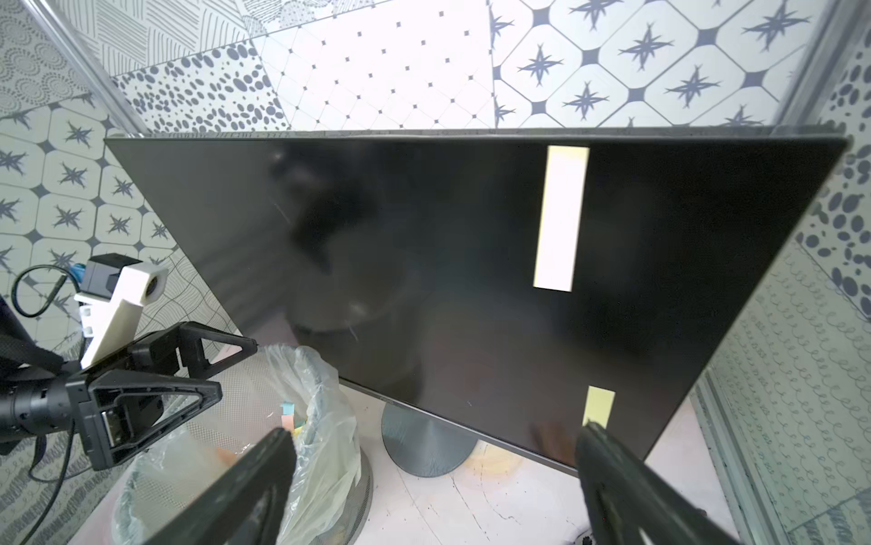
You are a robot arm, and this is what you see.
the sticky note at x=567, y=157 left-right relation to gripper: right
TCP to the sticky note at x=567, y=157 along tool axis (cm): 11
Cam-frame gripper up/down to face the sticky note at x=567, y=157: up
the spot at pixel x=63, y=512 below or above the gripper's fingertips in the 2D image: below
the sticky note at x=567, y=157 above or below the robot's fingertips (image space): above
